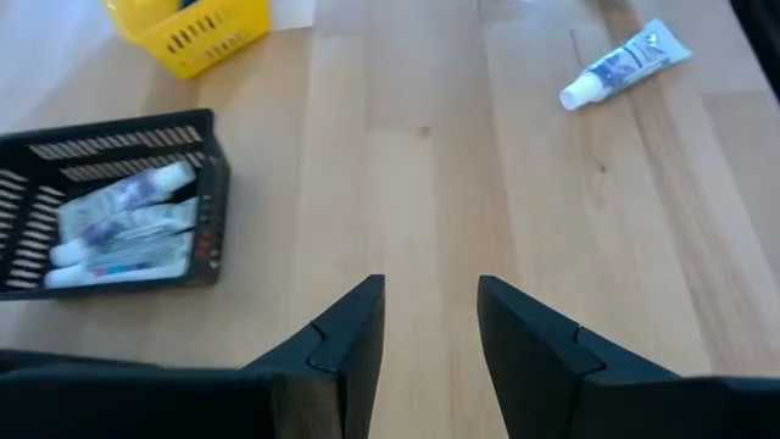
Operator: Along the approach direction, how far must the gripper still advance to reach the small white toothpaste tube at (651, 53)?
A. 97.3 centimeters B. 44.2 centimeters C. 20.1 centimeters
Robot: C.
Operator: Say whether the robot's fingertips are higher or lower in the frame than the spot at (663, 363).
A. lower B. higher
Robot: B.
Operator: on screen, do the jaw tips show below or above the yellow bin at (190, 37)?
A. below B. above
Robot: A.
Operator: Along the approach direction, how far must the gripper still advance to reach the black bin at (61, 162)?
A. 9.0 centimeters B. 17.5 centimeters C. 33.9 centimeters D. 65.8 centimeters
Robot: B.
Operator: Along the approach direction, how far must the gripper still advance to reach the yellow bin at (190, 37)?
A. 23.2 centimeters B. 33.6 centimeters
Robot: A.
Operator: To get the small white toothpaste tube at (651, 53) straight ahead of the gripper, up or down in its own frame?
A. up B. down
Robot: A.
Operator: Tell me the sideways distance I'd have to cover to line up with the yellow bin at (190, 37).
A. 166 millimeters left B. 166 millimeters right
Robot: A.
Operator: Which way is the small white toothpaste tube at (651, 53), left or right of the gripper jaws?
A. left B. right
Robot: B.
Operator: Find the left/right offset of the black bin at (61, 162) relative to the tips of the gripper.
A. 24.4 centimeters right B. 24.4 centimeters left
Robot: B.
